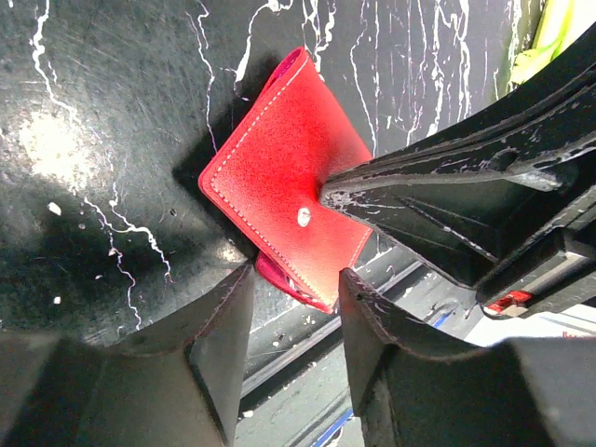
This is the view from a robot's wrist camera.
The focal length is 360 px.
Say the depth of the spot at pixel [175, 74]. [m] 0.13 m.
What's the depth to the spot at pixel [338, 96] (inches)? The depth is 8 in.
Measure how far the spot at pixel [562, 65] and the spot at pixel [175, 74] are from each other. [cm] I'd say 13 cm.
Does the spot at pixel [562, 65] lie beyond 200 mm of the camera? no
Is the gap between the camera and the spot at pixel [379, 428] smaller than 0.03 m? no
